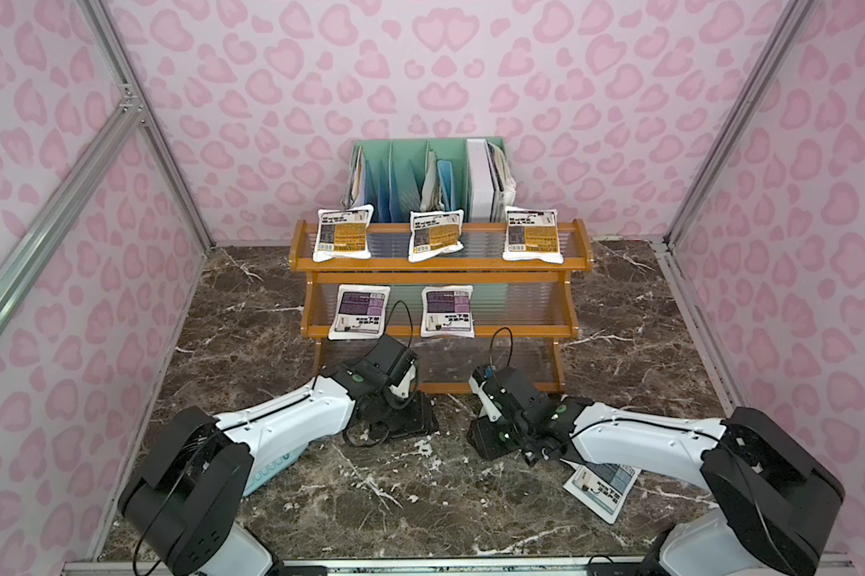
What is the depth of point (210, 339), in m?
1.059
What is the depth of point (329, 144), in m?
1.071
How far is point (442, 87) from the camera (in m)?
0.982
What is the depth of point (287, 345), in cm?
105.2
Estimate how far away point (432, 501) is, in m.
0.840
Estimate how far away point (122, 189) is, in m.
0.952
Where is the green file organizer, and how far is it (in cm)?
(473, 176), 97.6 cm
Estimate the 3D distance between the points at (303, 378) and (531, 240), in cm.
53.4
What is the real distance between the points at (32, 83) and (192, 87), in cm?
28.3
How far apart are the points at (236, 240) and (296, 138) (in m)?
0.366
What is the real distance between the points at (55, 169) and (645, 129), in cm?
110.4
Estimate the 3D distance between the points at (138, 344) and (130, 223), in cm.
24.7
